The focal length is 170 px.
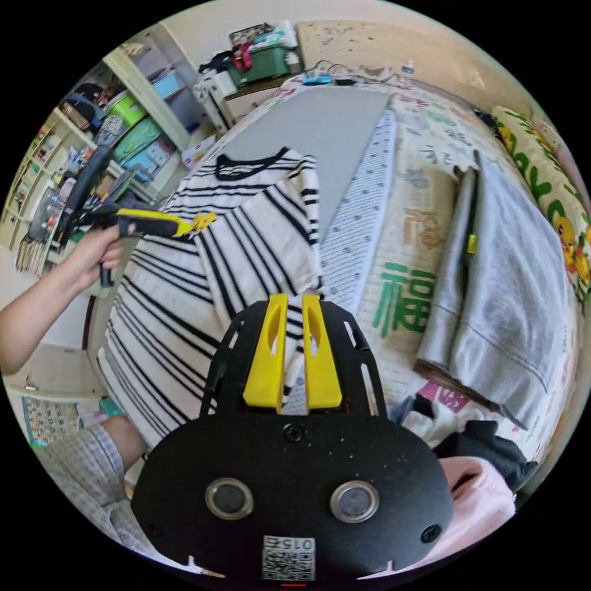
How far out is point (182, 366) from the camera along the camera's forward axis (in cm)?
33.4

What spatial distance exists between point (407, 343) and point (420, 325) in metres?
0.041

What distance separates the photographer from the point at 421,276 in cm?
28.8

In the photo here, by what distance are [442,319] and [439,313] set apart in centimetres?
1.2

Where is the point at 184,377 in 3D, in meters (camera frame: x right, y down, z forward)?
(-0.262, 0.178, 0.327)

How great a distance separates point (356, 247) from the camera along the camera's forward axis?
32.0cm

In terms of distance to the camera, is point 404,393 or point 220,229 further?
point 220,229

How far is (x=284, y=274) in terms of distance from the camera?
1.084 feet

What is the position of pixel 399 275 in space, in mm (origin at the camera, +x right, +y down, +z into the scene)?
(196, -47, 299)

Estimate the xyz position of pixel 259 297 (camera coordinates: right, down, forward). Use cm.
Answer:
(-7.4, -0.6, 33.0)

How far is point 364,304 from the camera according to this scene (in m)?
0.301

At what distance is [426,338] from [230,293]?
14.65 inches

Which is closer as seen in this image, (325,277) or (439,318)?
(439,318)

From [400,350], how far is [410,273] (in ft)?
0.491

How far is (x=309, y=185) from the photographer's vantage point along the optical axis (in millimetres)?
347

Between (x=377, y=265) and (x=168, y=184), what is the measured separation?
9.950 feet

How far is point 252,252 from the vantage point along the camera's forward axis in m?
0.357

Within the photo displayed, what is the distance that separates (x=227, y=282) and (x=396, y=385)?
391mm

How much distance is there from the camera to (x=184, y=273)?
39.1 cm

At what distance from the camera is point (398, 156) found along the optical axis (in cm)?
35.7
